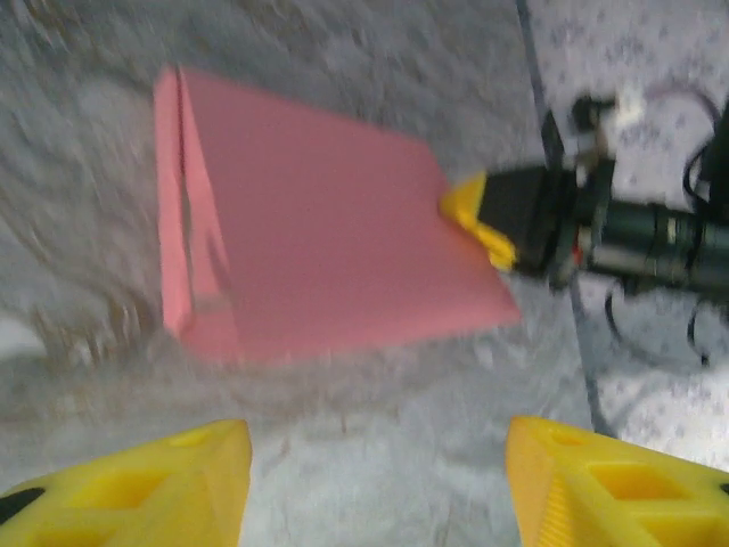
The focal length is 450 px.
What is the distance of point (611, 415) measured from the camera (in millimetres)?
662

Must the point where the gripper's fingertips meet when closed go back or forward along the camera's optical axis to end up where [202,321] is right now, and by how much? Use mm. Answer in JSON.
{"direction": "forward", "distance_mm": 85}

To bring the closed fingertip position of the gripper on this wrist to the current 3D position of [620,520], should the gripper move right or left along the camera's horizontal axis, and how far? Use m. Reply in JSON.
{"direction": "right", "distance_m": 0.030}

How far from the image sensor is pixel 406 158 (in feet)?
1.05

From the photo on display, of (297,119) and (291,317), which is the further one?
(297,119)

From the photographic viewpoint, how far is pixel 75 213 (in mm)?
208

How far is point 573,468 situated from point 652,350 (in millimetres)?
660

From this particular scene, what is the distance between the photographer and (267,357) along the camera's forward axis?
0.562 feet

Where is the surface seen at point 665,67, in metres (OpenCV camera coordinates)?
(0.380, -0.265, 0.568)

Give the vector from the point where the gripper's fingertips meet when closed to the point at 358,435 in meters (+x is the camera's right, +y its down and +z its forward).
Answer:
(-0.010, 0.077, 0.217)

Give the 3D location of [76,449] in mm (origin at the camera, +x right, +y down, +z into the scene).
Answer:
(-130, 78, 196)

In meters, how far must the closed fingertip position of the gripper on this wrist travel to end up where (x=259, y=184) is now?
0.15

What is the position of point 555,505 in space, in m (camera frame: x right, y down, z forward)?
(0.029, 0.036, 0.069)

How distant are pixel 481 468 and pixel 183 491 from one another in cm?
39.2

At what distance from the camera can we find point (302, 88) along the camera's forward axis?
317 millimetres

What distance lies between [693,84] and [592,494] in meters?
0.67

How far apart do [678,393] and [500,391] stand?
329mm

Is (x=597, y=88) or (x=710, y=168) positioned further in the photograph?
(x=597, y=88)

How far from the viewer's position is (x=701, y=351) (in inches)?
22.61

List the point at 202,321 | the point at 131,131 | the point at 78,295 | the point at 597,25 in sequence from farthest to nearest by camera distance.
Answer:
the point at 597,25
the point at 131,131
the point at 78,295
the point at 202,321

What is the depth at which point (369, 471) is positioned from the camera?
31.3cm

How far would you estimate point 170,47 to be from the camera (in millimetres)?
252

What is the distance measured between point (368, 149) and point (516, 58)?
39.6 cm

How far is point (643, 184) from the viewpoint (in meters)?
0.60

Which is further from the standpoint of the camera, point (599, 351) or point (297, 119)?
point (599, 351)

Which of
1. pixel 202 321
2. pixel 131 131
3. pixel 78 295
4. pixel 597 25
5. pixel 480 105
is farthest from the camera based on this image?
pixel 597 25

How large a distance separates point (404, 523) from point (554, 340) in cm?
30.9
